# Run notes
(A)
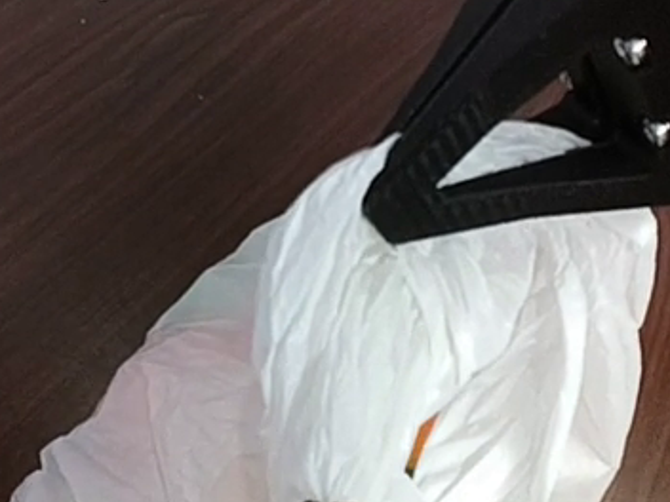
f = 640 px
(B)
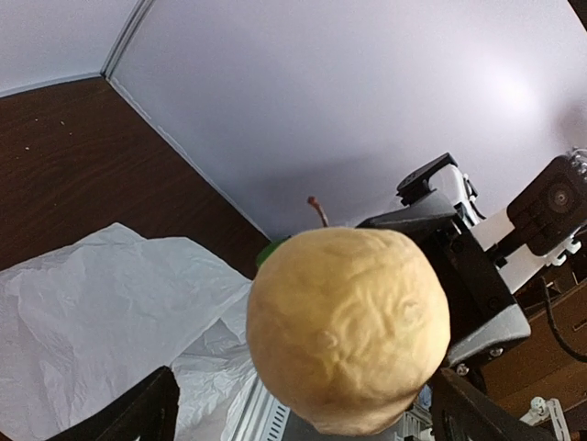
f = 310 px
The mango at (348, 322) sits 0.076 m from the camera.
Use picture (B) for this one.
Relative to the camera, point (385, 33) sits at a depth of 0.534 m.
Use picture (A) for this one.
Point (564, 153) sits 0.136 m from the camera.
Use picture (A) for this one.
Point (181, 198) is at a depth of 0.372 m.
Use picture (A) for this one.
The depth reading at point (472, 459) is 0.137 m.
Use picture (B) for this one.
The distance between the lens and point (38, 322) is 0.153 m.
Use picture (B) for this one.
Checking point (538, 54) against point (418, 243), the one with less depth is point (418, 243).
